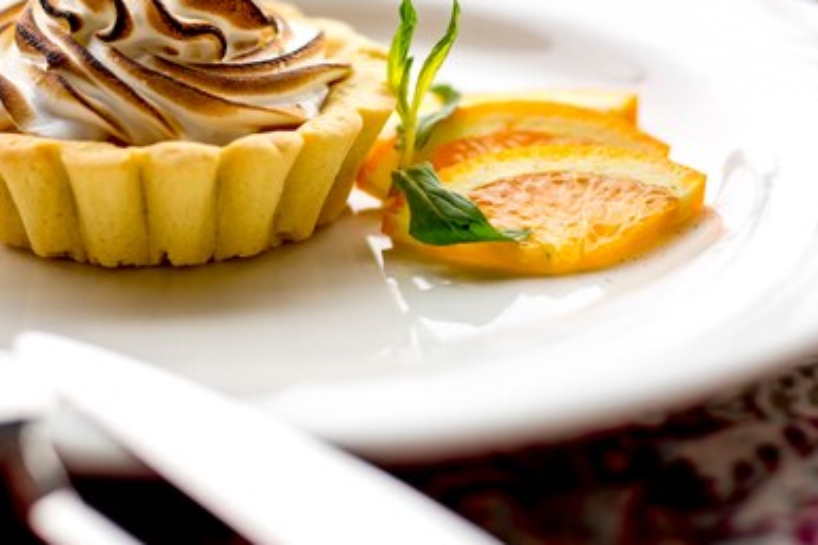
Query: Depth to the swirled meringue peak, please. [inches] Just the number.
Result: 19.5
Query: Please estimate how far the mint sprig at (414,134) lies from the swirled meringue peak at (140,47). [inches] Just the number.
Result: 2.0
Query: Now find how far the candied citrus slice at (564,206) is from the dessert on plate at (149,107). [inches] Just the number.
Result: 2.9
